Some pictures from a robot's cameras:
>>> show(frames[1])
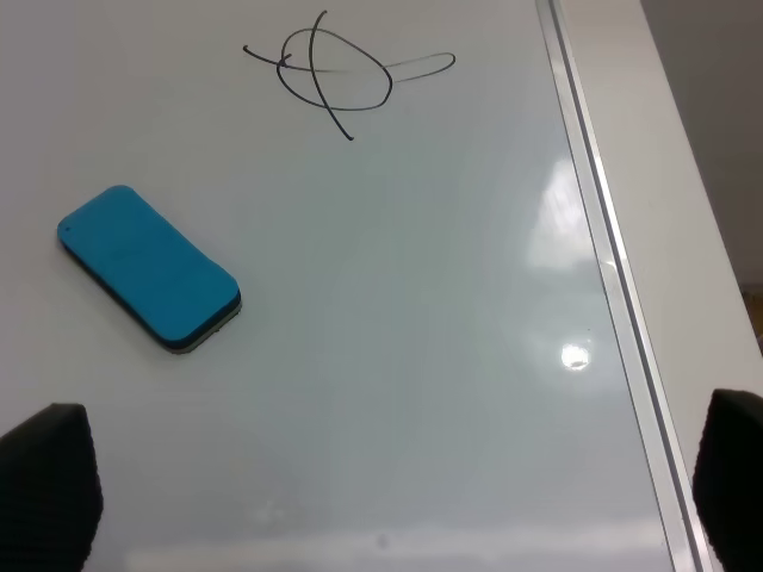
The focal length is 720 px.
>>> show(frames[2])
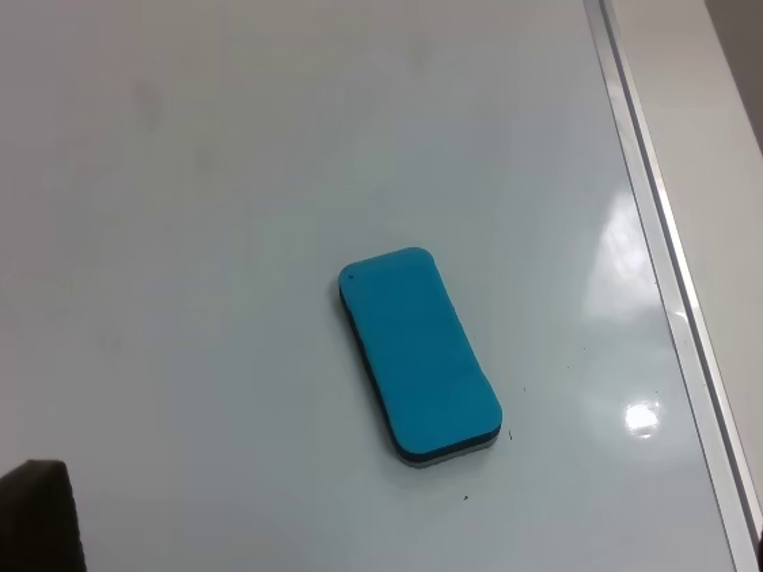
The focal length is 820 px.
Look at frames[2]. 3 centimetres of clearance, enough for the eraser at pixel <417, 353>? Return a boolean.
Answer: false
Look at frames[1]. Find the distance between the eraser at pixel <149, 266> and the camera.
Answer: 39.6 centimetres
